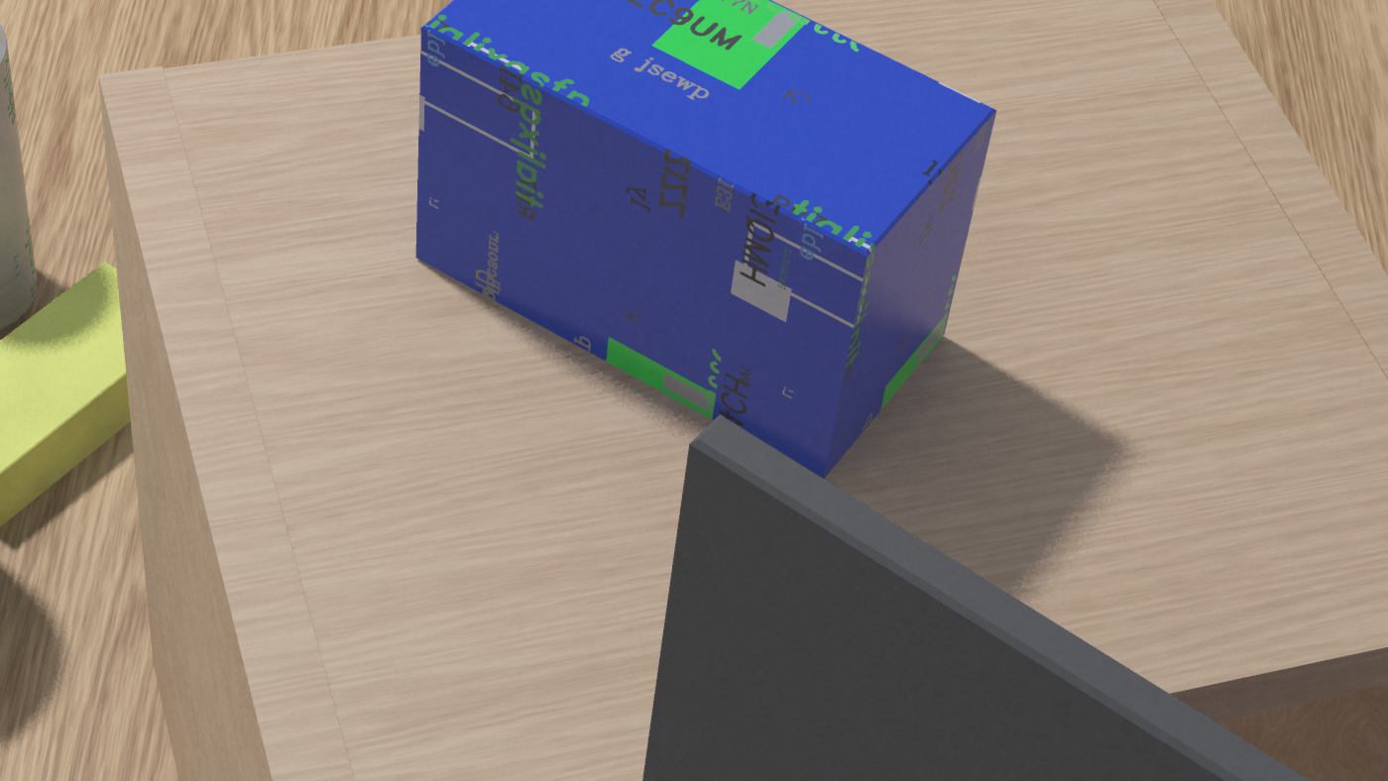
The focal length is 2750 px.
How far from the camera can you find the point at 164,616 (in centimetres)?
87.8

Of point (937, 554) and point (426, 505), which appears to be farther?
point (426, 505)

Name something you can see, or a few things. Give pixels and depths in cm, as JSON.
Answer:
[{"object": "box", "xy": [702, 199], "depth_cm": 65.2}]

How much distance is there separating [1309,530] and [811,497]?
312 mm

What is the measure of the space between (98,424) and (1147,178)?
1.432ft

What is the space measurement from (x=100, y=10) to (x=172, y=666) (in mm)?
417

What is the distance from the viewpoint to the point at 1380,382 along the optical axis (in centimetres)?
73.4

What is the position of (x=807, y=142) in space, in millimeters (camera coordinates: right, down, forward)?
(27, -59, 655)

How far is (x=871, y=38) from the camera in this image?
2.650ft

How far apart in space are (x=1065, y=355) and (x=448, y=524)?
0.17 m

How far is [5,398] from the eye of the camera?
3.321 feet

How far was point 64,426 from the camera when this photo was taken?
1.01 metres

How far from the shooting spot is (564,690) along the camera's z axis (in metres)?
0.64

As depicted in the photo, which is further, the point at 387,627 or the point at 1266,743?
the point at 1266,743

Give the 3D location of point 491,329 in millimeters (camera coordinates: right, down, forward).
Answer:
(-53, -16, 717)

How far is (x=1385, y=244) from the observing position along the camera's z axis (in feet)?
3.86

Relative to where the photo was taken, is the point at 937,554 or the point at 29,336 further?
the point at 29,336

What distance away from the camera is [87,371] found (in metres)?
1.02
